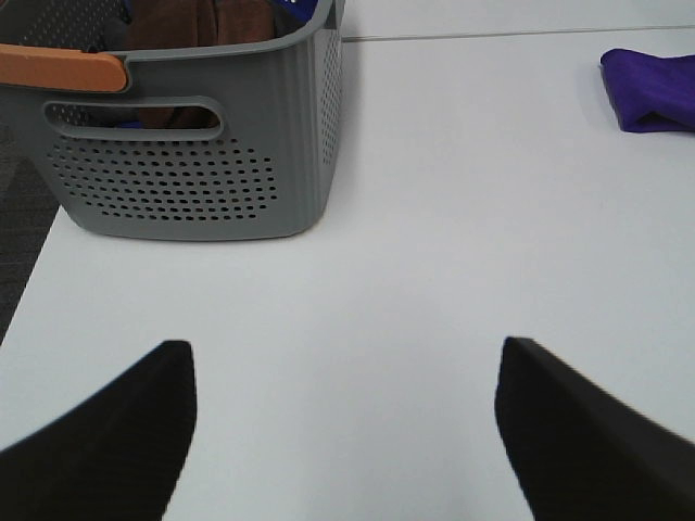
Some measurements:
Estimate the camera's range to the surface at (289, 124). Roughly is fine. 39 cm
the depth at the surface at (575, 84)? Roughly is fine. 64 cm
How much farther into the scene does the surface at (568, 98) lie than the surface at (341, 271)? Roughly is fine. 15 cm
